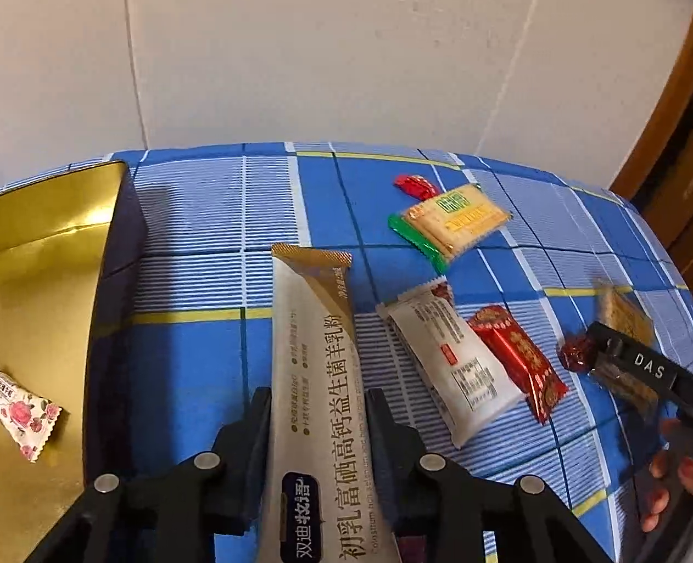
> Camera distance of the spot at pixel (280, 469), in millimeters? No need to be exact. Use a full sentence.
In this image, the depth of the spot at pixel (280, 469) is roughly 82 millimeters.
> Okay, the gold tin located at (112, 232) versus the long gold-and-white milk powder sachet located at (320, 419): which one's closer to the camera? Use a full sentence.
Out of the gold tin located at (112, 232) and the long gold-and-white milk powder sachet located at (320, 419), closest to the camera is the long gold-and-white milk powder sachet.
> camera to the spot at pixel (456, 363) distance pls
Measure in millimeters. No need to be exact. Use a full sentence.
In camera coordinates, the spot at pixel (456, 363) has a depth of 171 millimeters.
